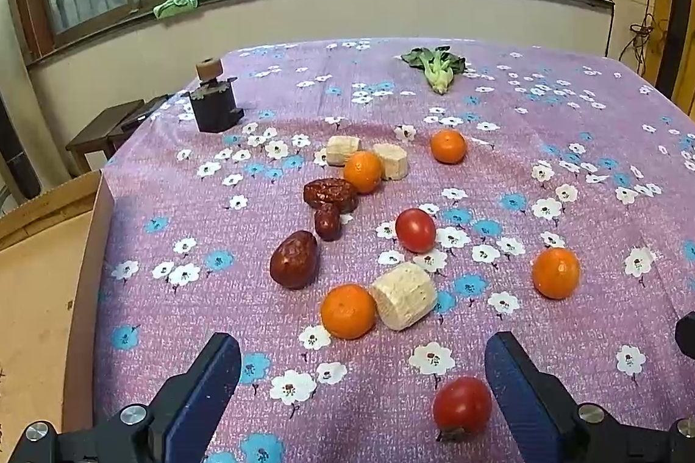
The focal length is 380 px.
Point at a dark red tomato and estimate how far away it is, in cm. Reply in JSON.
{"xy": [412, 228], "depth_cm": 26.2}
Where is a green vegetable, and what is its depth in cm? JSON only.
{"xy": [439, 66], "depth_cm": 51.7}
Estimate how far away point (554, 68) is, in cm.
58.7
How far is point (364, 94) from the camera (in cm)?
49.9
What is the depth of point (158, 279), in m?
0.266
